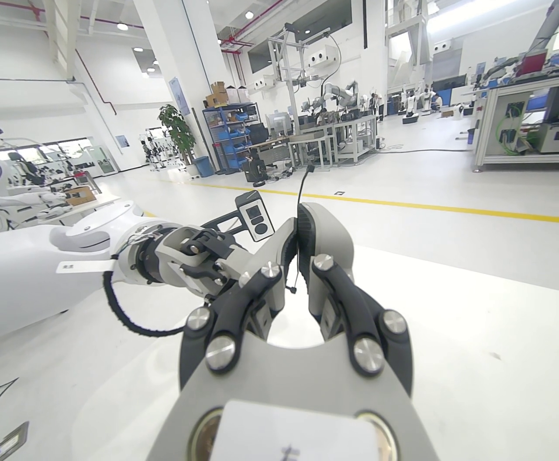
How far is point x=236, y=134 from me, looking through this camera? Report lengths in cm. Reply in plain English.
Measured from the camera, point x=236, y=134 is 463.0 centimetres away.
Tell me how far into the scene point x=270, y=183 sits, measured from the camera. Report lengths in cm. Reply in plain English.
The distance from the camera to point x=270, y=183 is 382.4 centimetres.
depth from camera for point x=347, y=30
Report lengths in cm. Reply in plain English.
The distance from the camera to point x=347, y=30 is 543.3 centimetres.
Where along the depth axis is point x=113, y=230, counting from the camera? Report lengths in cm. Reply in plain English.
The distance from the camera to point x=113, y=230 is 22.0 centimetres.
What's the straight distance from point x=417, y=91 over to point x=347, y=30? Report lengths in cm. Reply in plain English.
Between point x=417, y=91 and point x=347, y=30, the distance is 262.3 centimetres.
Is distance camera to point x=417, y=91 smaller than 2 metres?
no
